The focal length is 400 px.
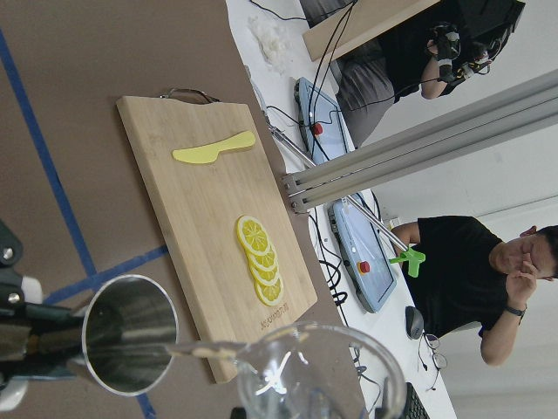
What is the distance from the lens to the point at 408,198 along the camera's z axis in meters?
2.511

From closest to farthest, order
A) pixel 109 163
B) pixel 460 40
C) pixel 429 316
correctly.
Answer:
pixel 109 163 → pixel 460 40 → pixel 429 316

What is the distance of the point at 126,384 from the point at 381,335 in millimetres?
998

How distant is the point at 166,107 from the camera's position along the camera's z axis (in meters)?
0.481

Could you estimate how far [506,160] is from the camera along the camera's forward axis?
220.4cm

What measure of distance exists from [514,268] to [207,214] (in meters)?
1.362

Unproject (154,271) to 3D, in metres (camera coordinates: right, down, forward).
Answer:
(-0.131, 0.067, 0.422)

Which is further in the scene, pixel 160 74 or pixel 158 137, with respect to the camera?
pixel 160 74

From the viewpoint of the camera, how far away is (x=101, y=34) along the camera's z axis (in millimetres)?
458

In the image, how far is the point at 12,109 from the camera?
1.151 feet

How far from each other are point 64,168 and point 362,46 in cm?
138.9

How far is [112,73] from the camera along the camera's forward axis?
45.4cm

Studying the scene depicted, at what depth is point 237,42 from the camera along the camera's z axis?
0.917 meters

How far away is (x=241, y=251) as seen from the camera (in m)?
0.517

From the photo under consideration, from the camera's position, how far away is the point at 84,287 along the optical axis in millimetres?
355

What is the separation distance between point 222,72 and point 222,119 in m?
0.112

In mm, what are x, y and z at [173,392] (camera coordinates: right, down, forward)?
(-105, 182, 399)

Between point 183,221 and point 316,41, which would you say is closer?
point 183,221

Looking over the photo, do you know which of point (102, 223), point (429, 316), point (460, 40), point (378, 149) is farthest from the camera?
point (429, 316)

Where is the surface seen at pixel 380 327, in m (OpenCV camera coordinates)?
(0.270, 0.322, 1.084)

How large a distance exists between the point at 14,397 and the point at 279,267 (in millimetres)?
409

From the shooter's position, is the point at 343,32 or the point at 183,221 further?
the point at 343,32

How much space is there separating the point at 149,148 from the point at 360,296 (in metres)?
0.734
